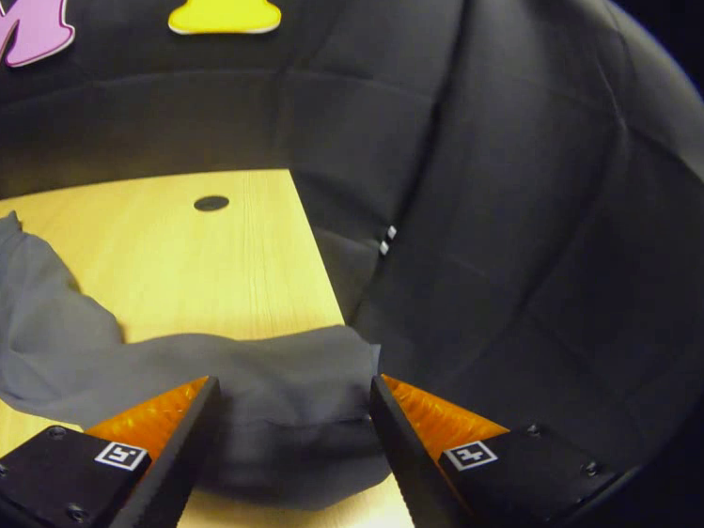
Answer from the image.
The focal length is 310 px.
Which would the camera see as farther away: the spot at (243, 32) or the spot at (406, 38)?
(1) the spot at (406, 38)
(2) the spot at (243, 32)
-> 1
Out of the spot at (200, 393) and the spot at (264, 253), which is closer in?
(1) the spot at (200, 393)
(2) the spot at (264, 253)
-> 1
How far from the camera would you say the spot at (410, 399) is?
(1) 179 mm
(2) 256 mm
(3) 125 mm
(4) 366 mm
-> 3
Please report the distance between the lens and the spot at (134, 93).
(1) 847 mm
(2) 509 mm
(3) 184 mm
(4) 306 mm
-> 4
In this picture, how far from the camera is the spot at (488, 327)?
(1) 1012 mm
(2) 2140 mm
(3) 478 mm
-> 3
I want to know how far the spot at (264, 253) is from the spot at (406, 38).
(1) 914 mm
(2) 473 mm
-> 2
